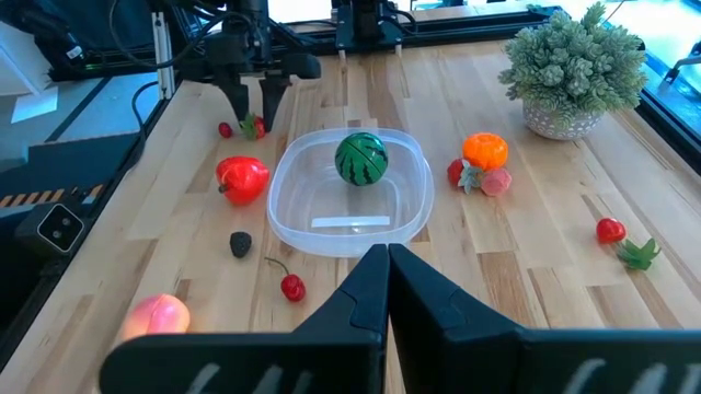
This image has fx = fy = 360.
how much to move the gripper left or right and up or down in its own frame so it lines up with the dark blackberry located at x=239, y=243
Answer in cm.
The in-plane displacement from the gripper axis to the dark blackberry located at x=239, y=243 amounts to 13.8 cm left and 12.3 cm down.
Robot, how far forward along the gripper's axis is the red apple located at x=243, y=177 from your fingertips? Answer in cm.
30.3 cm ahead.
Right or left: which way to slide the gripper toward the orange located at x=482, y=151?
Right.
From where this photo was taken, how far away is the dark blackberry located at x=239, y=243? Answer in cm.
38.1 cm from the camera.
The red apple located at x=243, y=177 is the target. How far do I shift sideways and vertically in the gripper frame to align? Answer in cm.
In the end effector's frame, pointing the fingers straight at the red apple located at x=243, y=177 calls for a shift of 14.5 cm left and 6.8 cm down.
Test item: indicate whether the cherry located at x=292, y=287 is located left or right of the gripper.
Going by the photo, left.
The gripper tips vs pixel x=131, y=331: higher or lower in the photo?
The gripper tips are higher in the photo.
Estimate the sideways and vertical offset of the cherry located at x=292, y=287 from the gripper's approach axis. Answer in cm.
To line the gripper up with the cherry located at x=292, y=287 in its own frame, it should move 7.3 cm left and 14.3 cm down.
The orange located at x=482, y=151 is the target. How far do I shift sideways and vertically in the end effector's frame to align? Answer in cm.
The alignment correction needed for the orange located at x=482, y=151 in gripper coordinates is 13.6 cm right and 4.0 cm down.
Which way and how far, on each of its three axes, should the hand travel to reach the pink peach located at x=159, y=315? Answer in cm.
Travel 18.2 cm left, 14.6 cm down and 15.3 cm forward.
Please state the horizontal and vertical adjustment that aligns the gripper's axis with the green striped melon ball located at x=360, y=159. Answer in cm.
Aligning the claw with the green striped melon ball located at x=360, y=159 in the gripper's frame takes 0.8 cm left and 4.2 cm down.
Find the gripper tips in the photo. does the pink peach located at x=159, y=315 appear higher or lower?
In the photo, the pink peach located at x=159, y=315 appears lower than the gripper tips.
